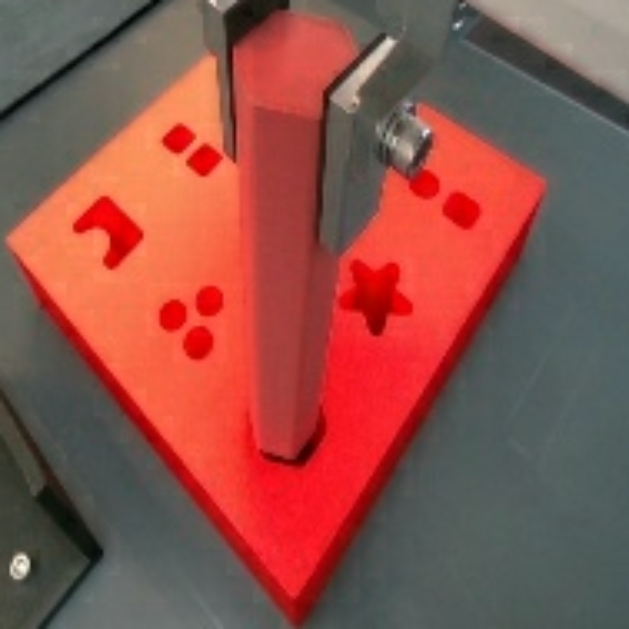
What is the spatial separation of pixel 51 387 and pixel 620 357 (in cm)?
33.7

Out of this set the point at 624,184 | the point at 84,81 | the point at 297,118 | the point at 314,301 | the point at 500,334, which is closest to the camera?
the point at 297,118

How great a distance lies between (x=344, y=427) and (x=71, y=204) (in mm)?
192

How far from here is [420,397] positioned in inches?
10.05

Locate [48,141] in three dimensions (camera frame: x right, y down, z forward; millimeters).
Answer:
(-215, -105, 397)

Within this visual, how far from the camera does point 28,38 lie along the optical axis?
41.5 centimetres

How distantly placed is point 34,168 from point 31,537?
225 mm

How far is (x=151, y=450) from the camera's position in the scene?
288 mm

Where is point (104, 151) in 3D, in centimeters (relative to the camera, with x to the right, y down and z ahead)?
(-13.5, -7.9, 32.1)

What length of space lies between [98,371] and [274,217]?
196 mm

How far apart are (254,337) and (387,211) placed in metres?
0.145

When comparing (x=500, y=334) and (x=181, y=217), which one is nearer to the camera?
(x=181, y=217)

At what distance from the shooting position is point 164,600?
10.04 inches

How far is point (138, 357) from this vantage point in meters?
0.256

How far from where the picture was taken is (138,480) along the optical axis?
280 mm

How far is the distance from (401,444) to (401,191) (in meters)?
0.110

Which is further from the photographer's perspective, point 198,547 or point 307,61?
point 198,547

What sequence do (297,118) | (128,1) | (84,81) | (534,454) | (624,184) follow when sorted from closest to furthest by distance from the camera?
(297,118), (534,454), (624,184), (84,81), (128,1)

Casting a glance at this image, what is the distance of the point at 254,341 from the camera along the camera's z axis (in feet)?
0.589

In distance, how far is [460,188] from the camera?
30.7 cm

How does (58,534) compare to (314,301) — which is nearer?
(314,301)

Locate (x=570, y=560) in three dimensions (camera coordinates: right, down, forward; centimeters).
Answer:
(12.5, 9.0, 26.8)

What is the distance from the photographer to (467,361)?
1.033 ft
